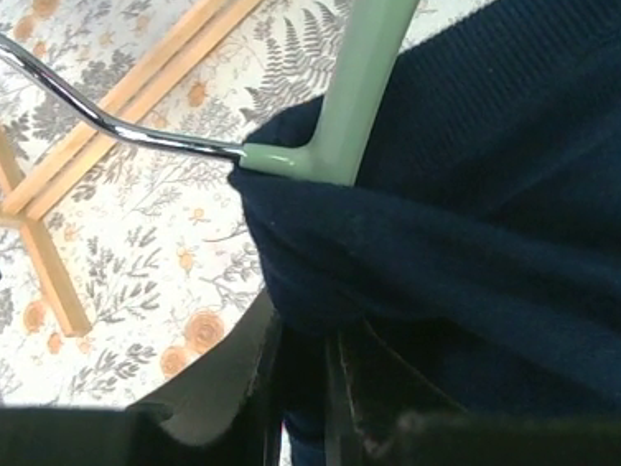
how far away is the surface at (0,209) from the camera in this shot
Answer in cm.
60.3
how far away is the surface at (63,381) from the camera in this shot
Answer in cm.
60.8
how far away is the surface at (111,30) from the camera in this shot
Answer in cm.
62.7
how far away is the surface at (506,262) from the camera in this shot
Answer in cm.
12.2
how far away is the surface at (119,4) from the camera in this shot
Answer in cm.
62.6
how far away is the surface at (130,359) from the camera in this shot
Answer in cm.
57.5
